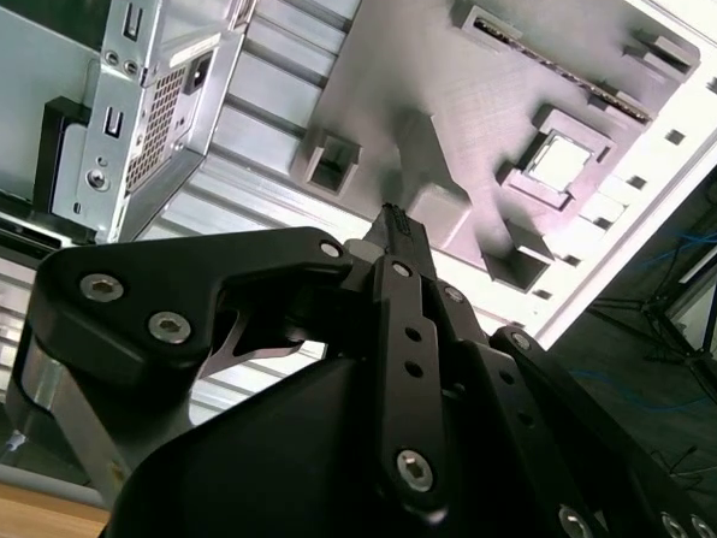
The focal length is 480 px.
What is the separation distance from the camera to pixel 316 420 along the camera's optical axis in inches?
2.96

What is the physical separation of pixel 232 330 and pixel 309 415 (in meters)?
0.04

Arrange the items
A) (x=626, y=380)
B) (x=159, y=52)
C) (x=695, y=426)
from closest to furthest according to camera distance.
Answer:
1. (x=159, y=52)
2. (x=626, y=380)
3. (x=695, y=426)

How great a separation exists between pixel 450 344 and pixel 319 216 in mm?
291

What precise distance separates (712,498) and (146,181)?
264.6 centimetres

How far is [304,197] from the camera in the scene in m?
0.38

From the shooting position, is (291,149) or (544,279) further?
(544,279)

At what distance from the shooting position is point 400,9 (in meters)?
0.30

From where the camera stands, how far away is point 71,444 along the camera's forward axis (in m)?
0.08

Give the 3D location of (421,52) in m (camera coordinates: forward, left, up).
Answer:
(0.316, -0.042, 0.145)

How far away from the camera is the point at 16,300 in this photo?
444 mm

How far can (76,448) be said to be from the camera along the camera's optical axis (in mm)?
78

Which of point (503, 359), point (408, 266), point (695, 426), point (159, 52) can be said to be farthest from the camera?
point (695, 426)

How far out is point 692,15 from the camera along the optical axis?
30.2 centimetres

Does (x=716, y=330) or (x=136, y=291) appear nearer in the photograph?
(x=136, y=291)

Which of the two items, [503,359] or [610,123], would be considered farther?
[610,123]

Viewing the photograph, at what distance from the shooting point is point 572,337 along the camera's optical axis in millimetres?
1539

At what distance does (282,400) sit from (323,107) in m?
0.29

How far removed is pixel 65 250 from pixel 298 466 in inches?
2.06

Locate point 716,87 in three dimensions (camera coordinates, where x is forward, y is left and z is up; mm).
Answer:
(329, -252, 128)

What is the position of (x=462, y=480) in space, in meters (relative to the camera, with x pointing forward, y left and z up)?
(0.075, -0.017, -0.034)

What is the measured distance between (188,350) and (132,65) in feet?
0.45

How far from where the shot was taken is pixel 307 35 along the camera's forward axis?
318 millimetres
